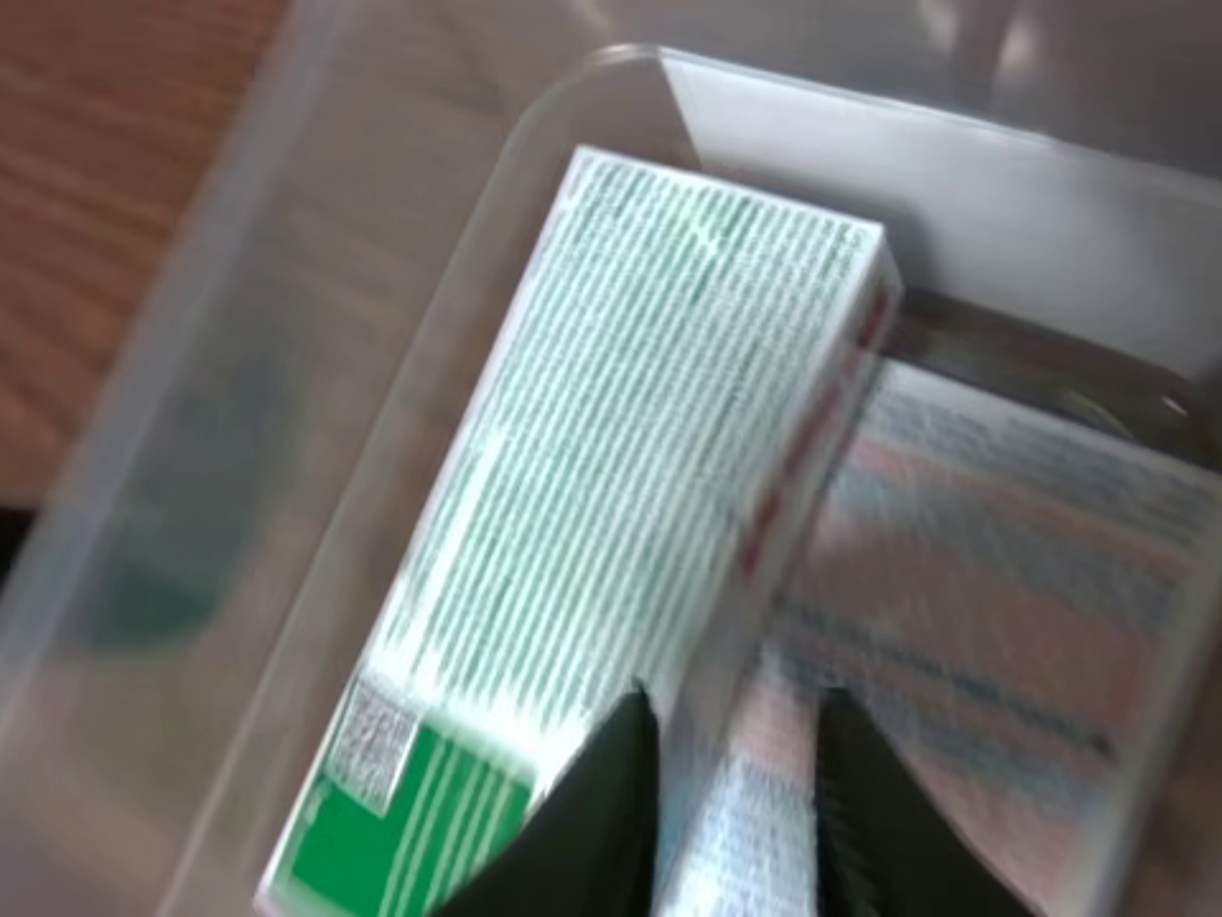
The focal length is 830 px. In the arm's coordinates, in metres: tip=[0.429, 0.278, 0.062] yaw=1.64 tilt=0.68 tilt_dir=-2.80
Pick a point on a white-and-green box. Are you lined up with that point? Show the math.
White-and-green box: pixel (678, 373)
Spot straight below the gripper: (813, 710)
Error right in the picture: about -0.010 m
Error up in the picture: about 0.049 m
Picture right, in the arm's axes = (cos(yaw), sin(yaw)) = (cos(1.64), sin(1.64)) = (-0.069, 0.998)
Picture up, in the arm's axes = (-sin(yaw), cos(yaw)) = (-0.998, -0.069)
Move = error right * picture right + error up * picture up = -0.010 * (-0.069, 0.998) + 0.049 * (-0.998, -0.069) = (-0.048, -0.013) m
Target = tip + move = (0.429, 0.278) + (-0.048, -0.013) = (0.381, 0.265) m
Length of the move = sqrt((-0.048)^2 + (-0.013)^2) = 0.050 m
Lined up (within 0.02 m)? 0.050 >= 0.02, so no
